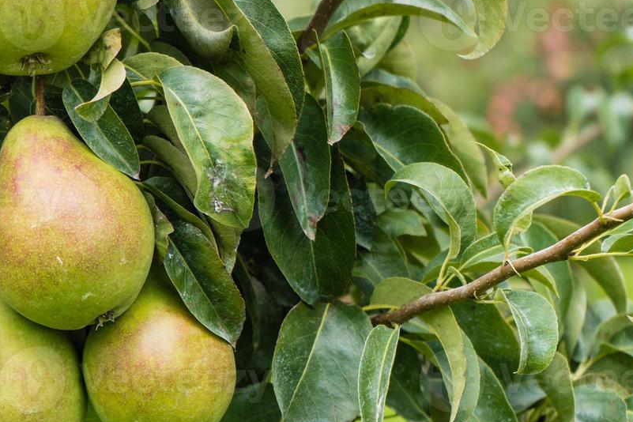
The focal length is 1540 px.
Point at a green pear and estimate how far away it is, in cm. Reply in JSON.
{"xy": [64, 227], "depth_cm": 59.0}
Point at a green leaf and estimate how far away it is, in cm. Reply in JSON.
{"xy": [262, 54], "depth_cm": 62.6}
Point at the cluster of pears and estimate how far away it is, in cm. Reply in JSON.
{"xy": [27, 322], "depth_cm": 63.0}
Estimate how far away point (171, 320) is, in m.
0.628
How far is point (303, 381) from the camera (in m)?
0.656
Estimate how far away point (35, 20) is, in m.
0.600
